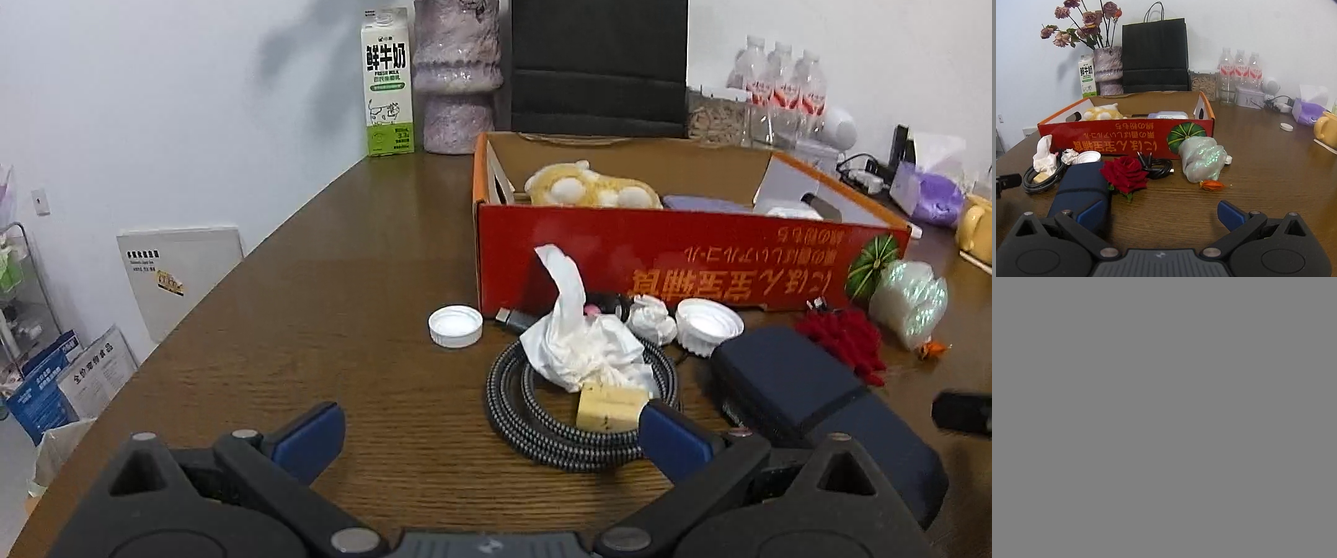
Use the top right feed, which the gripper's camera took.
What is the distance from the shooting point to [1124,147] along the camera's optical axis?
0.916 feet

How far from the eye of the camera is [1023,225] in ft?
0.182

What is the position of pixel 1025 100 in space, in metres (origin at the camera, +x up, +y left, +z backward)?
(0.314, 0.996, -0.928)

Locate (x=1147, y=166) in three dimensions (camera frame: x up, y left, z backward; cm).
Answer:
(-4.0, 2.7, -24.6)

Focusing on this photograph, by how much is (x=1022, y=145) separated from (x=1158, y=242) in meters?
0.468

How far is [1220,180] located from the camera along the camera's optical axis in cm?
23.3

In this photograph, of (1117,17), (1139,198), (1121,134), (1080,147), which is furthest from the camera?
(1117,17)

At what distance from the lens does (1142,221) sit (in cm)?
17.3

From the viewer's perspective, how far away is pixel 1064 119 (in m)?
0.361

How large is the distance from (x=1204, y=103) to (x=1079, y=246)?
349 mm

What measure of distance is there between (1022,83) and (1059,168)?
1154 mm

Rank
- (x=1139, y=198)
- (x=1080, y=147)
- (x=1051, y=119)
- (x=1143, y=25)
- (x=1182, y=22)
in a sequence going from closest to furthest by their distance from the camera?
(x=1139, y=198)
(x=1080, y=147)
(x=1051, y=119)
(x=1182, y=22)
(x=1143, y=25)

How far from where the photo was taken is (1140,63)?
0.632m

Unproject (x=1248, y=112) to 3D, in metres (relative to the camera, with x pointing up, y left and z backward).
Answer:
(0.090, -0.268, -0.529)

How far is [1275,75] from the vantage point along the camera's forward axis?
0.631 m

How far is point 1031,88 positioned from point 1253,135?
4.146 ft

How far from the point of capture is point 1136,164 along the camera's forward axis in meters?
0.215

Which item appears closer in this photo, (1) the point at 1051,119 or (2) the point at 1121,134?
(2) the point at 1121,134

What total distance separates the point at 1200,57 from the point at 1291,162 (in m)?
0.569

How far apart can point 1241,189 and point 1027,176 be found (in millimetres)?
337

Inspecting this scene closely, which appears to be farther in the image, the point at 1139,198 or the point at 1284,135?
the point at 1284,135

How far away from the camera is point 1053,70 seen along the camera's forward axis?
80.9 cm

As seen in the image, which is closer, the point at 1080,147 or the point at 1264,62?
the point at 1080,147
